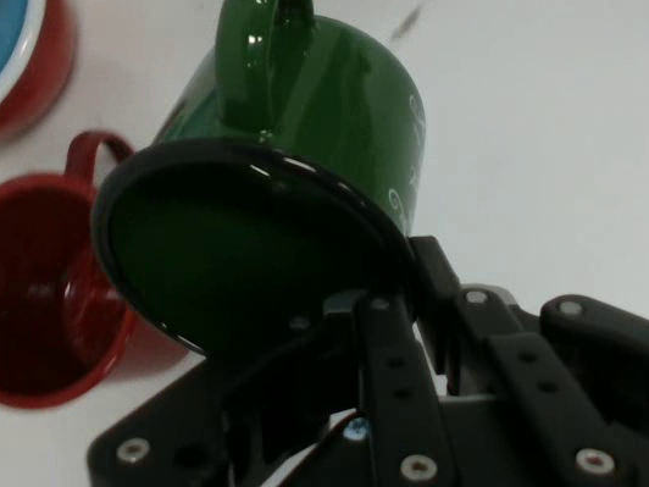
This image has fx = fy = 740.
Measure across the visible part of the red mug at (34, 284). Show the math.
Real span ≈ 9.8 cm
Edges: (31, 174), (38, 408)
Span in the image = √((38 − 31)² + (408 − 174)²) = 234 px
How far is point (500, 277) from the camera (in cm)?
34.3
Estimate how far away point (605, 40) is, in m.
0.348
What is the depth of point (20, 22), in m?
0.358
